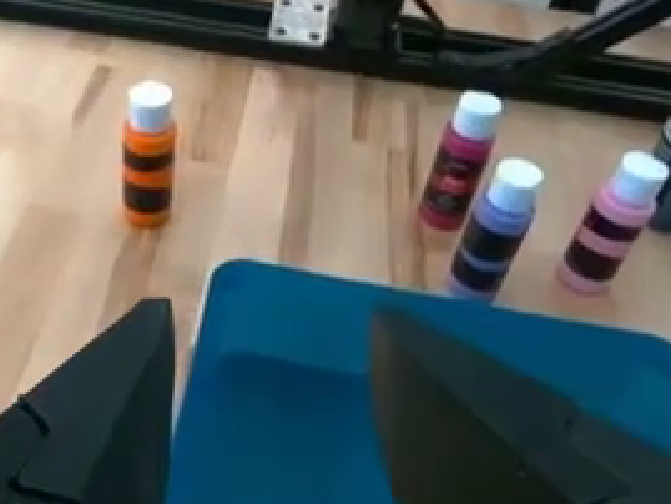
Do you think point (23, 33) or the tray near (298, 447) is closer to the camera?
tray near (298, 447)
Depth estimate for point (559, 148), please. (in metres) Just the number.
0.693
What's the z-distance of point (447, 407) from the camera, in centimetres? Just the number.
8.4
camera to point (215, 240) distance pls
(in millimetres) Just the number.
545
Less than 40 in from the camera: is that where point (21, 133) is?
Yes.
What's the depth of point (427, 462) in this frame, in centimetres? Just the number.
9.0
